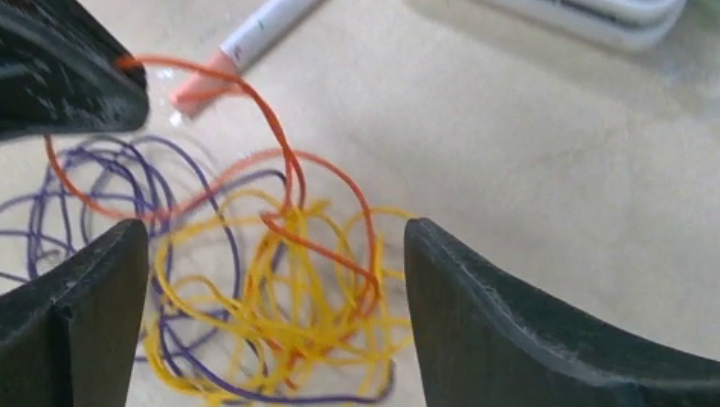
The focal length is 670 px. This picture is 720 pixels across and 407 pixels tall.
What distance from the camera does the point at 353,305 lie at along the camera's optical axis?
0.791 feet

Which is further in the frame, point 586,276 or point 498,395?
point 586,276

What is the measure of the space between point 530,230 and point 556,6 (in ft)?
0.246

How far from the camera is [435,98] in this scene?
0.814 feet

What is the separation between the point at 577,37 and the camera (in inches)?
9.43

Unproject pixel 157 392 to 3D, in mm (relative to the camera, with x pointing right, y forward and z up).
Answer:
(-79, 253, -73)

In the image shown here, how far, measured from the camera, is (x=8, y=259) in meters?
0.282

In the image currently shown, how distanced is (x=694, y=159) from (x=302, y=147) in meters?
0.133

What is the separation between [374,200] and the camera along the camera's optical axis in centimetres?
24.6

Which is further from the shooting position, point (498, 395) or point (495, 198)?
point (495, 198)

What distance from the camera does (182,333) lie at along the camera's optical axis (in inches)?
10.04

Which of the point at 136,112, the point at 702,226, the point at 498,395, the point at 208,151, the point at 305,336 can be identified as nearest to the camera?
the point at 498,395

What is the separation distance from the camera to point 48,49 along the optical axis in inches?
5.27

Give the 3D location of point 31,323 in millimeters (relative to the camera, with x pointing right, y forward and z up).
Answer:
(-43, 83, -16)

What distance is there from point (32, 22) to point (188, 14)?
0.162m

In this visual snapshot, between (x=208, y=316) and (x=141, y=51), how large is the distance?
0.401 ft

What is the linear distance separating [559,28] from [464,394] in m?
0.172

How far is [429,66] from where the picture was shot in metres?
0.251

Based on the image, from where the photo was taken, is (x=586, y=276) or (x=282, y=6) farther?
(x=282, y=6)

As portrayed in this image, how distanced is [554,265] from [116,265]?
0.509ft

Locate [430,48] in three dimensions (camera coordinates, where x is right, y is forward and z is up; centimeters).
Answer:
(2.6, 25.2, 5.9)

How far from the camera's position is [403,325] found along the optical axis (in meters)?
0.237

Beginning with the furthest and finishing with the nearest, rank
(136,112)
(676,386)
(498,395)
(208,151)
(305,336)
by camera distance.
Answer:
(208,151) → (305,336) → (136,112) → (498,395) → (676,386)
